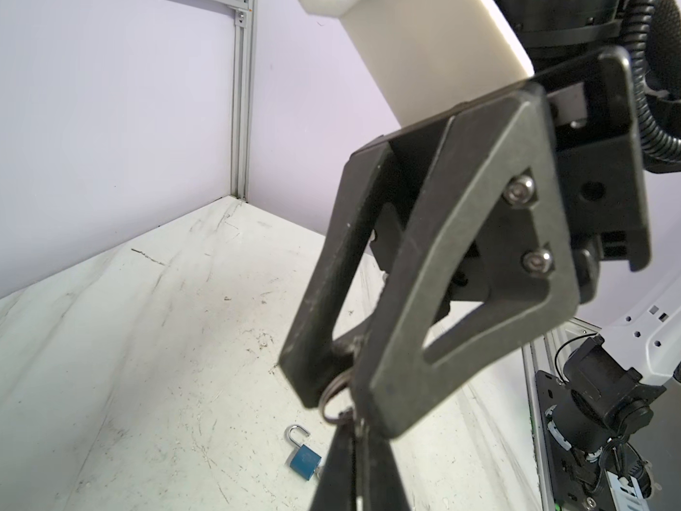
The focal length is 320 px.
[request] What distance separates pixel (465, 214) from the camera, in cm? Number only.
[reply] 7.4
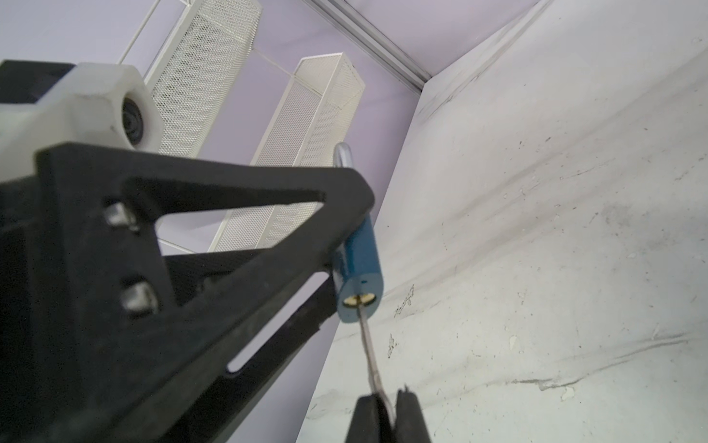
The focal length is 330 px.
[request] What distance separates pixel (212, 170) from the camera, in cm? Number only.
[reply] 9.2
